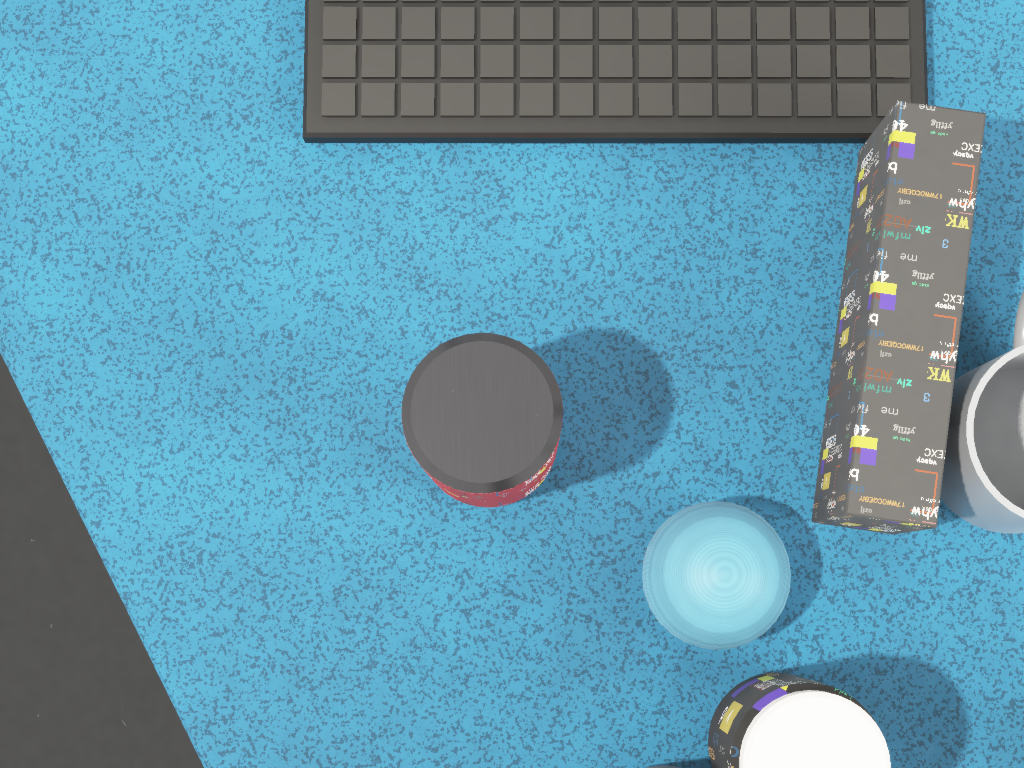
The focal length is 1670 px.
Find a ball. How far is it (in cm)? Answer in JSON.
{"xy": [716, 575], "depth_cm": 72.3}
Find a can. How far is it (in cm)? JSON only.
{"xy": [483, 418], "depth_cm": 67.6}
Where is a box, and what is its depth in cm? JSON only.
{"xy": [899, 321], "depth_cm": 71.6}
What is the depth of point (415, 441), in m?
0.676
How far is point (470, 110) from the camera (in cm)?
80.0
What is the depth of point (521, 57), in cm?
80.3
